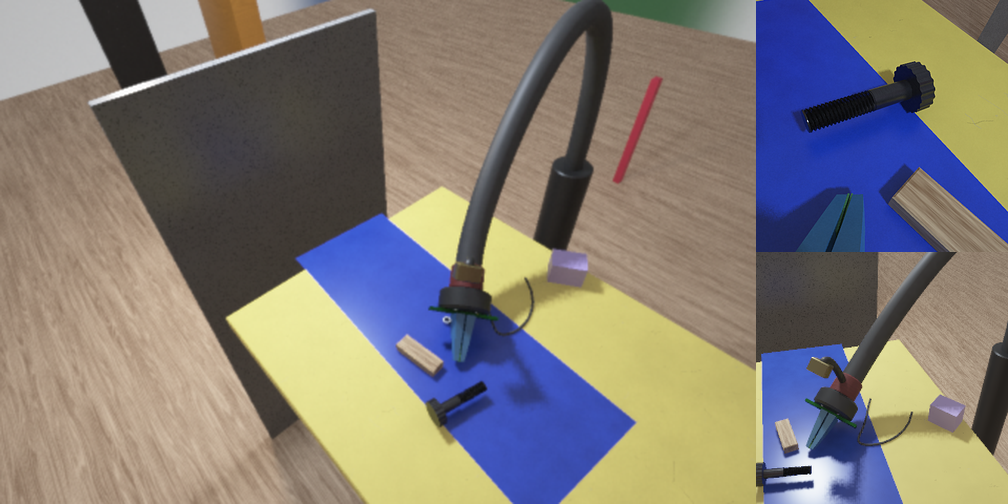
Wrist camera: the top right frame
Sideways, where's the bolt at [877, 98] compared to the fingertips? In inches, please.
right 0.4
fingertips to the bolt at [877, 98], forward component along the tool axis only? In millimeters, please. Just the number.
49
